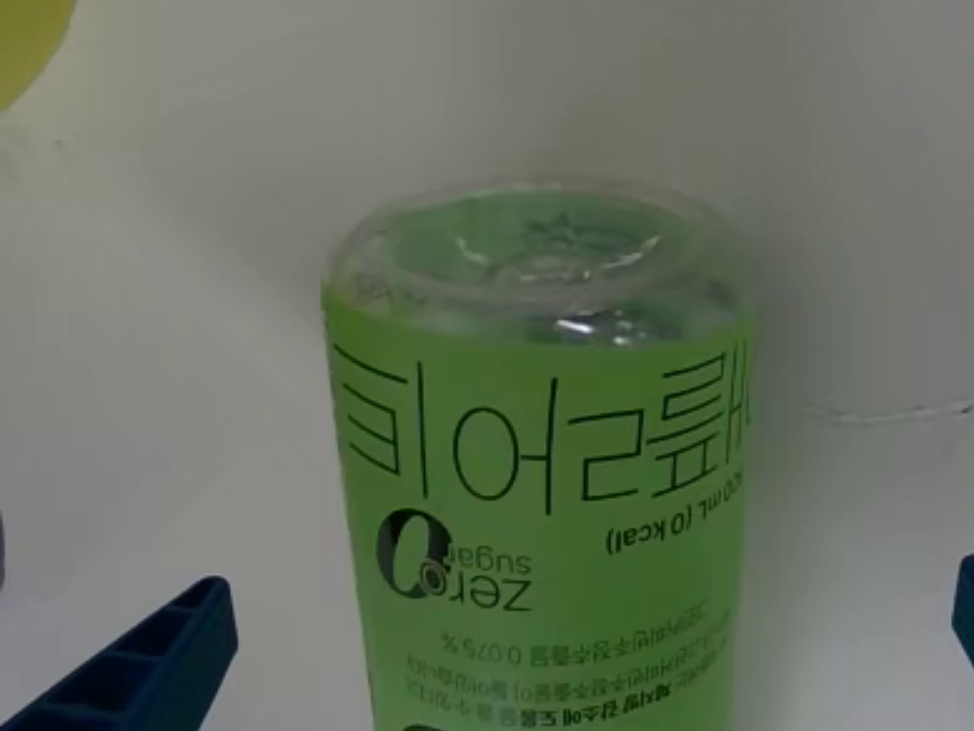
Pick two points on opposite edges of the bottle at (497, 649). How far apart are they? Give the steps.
True size ≈ 5.7 cm
Edges: (364, 649), (732, 649)
Size in the image = 732 − 364 = 368 px
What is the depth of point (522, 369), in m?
0.117
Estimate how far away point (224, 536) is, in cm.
25.1
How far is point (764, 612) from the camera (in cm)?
18.8
